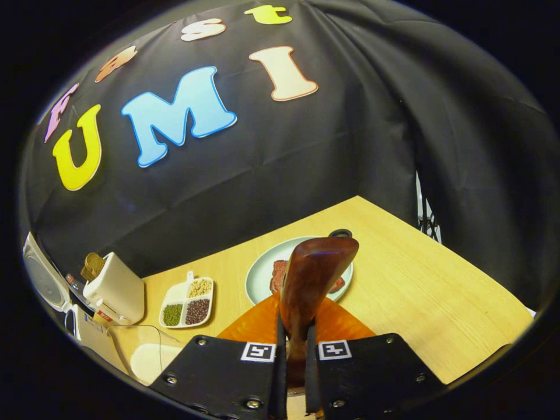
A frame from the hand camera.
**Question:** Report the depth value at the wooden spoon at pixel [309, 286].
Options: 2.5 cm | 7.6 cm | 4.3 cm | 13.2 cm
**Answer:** 7.6 cm

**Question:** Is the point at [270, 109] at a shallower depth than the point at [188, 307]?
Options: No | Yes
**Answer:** No

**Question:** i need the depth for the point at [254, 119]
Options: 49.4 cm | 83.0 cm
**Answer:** 49.4 cm

